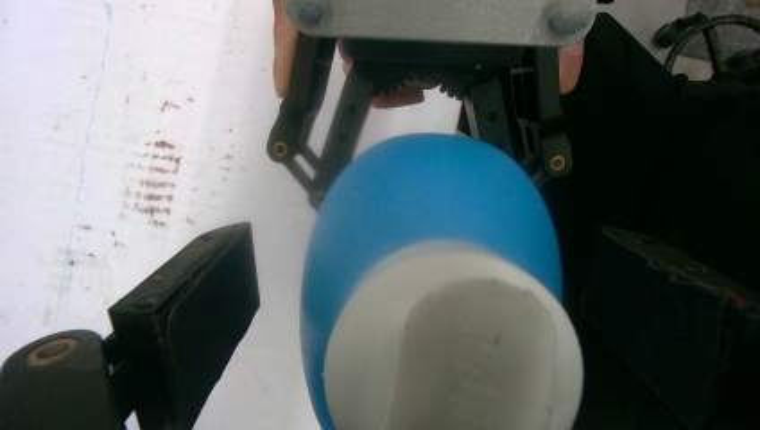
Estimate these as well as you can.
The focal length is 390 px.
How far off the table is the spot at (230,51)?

0 mm.

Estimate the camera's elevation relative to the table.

339 mm.

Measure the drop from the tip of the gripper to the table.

226 mm.

